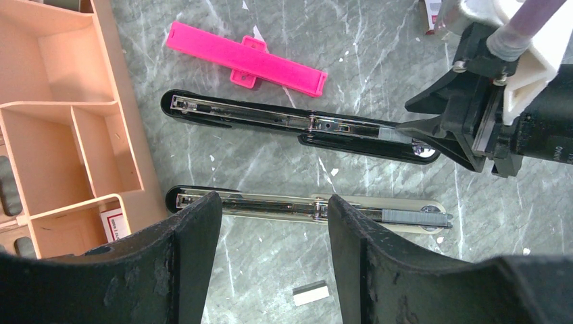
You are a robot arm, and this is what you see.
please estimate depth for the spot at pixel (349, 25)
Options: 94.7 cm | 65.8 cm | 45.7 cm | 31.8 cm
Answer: 31.8 cm
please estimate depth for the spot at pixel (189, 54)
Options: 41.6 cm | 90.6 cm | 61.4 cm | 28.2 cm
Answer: 28.2 cm
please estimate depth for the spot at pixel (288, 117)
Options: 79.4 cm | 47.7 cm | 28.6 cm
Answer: 28.6 cm
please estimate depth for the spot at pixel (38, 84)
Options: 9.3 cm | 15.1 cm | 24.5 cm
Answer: 24.5 cm
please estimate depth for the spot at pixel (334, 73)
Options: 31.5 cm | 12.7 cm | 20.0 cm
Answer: 31.5 cm
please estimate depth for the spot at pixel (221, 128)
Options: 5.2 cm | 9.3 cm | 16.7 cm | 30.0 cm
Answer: 30.0 cm
